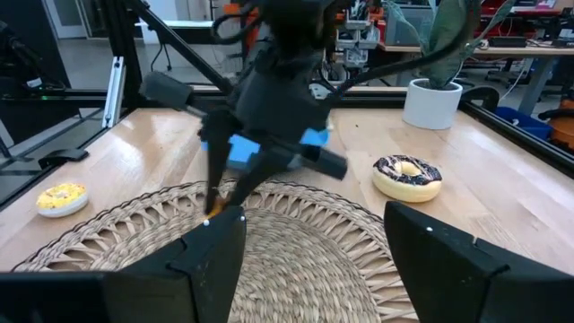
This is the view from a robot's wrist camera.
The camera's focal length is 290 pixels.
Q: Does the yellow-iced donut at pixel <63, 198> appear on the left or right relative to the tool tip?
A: left
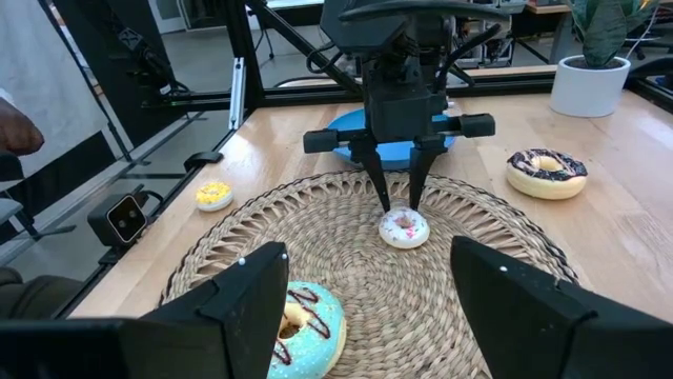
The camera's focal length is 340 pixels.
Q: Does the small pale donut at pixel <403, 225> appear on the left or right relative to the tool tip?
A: right
